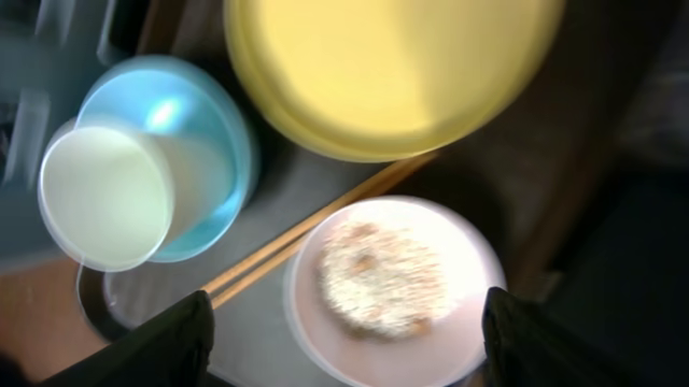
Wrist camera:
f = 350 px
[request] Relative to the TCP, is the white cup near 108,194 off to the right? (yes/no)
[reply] no
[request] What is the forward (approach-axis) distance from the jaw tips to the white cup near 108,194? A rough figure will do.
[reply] 0.09 meters
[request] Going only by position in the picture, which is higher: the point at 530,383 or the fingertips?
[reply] the fingertips
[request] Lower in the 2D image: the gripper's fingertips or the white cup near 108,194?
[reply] the gripper's fingertips
